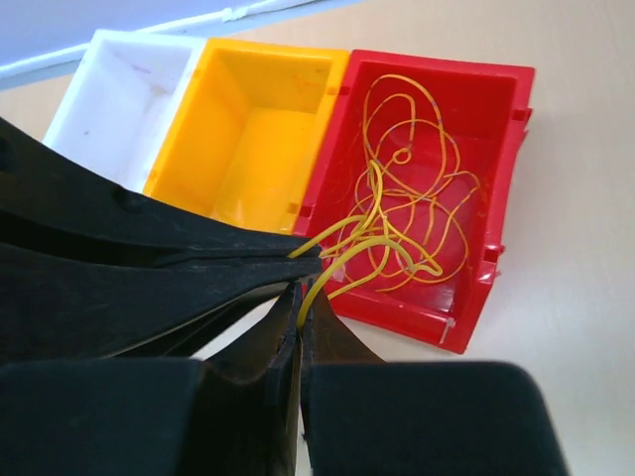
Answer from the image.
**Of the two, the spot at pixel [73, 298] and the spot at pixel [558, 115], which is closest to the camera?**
The spot at pixel [73, 298]

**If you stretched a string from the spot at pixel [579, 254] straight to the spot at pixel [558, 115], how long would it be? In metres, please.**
0.112 metres

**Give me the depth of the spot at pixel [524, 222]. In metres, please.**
0.289 metres

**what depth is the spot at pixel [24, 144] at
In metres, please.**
0.076 metres

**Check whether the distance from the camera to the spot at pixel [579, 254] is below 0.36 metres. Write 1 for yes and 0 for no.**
1

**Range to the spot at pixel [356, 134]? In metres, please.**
0.295 metres

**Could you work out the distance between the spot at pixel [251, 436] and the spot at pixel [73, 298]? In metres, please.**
0.045 metres

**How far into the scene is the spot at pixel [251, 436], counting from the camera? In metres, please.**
0.054 metres

